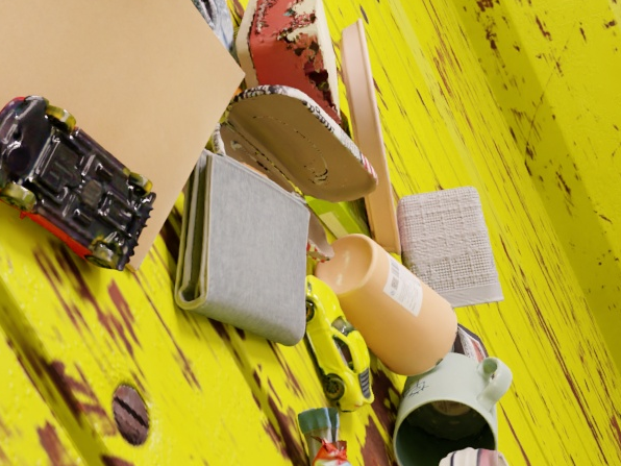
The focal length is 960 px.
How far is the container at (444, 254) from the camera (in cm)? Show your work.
Endpoints: (433, 191), (460, 307)
True size ≈ 11.8 cm
Size in pixels = √((460 - 433)² + (307 - 191)²) = 119 px
Depth = focal length × true size / size in pixels = 960 × 11.8 / 119 = 95.2 cm
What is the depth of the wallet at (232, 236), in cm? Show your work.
Endpoints: (239, 162), (239, 329)
True size ≈ 10.6 cm
Size in pixels = 329 - 162 = 167 px
Depth = focal length × true size / size in pixels = 960 × 10.6 / 167 = 60.9 cm
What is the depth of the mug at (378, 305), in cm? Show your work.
Endpoints: (332, 243), (445, 356)
True size ≈ 13.1 cm
Size in pixels = √((445 - 332)² + (356 - 243)²) = 160 px
Depth = focal length × true size / size in pixels = 960 × 13.1 / 160 = 78.6 cm
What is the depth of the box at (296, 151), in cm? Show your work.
Endpoints: (228, 107), (375, 190)
True size ≈ 12.4 cm
Size in pixels = √((375 - 228)² + (190 - 107)²) = 169 px
Depth = focal length × true size / size in pixels = 960 × 12.4 / 169 = 70.4 cm
